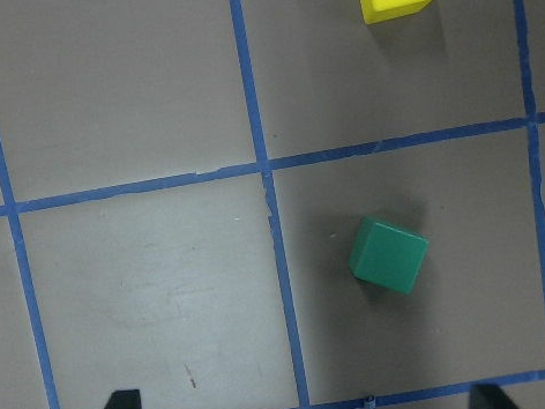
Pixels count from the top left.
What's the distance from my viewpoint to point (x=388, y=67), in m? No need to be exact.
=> 0.48 m
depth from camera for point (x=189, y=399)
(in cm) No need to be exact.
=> 52 cm
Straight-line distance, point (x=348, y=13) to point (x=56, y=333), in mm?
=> 404 mm
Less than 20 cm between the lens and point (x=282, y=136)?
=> no
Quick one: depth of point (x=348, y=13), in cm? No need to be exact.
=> 47 cm
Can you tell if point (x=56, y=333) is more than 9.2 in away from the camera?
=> yes
